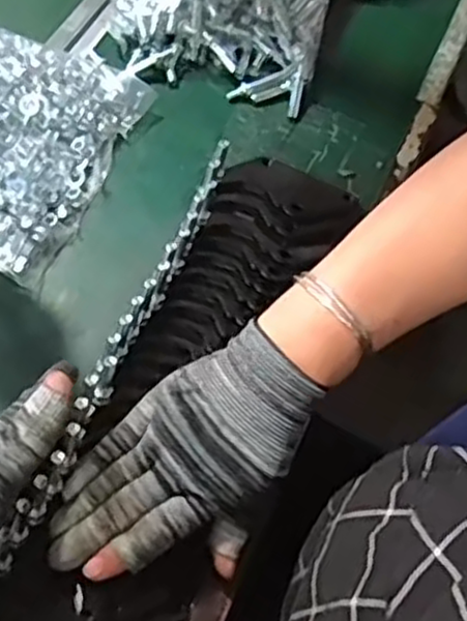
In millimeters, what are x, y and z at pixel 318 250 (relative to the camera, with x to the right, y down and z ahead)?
(60, -43, 555)

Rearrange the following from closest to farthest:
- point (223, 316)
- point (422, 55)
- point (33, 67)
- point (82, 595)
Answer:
point (82, 595) < point (223, 316) < point (33, 67) < point (422, 55)

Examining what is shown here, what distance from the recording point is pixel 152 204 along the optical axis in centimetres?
58.6

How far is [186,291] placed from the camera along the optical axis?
52.9 centimetres

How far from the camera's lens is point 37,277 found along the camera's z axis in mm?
541

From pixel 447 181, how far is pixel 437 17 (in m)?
0.37

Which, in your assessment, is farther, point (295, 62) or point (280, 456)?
point (295, 62)

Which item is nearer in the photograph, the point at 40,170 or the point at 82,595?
the point at 82,595

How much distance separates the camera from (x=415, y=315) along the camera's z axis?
0.45 meters

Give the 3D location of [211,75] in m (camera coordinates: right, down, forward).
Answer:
(-0.018, -0.203, 0.646)

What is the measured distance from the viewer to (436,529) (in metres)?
0.29

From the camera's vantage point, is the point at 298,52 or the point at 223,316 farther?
the point at 298,52

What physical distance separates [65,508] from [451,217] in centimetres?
27.0

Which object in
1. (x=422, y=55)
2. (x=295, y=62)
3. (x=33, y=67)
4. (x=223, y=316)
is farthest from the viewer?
(x=422, y=55)

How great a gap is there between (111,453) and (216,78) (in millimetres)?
346

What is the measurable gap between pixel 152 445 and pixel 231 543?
0.07 metres

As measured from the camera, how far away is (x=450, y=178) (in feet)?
1.44

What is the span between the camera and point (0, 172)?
0.53 m

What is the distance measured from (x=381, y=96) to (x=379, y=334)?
315mm

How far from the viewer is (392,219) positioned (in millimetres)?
452

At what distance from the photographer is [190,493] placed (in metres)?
0.44

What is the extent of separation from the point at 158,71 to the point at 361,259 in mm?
281

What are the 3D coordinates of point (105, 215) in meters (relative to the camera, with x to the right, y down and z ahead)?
(-0.097, -0.072, 0.573)
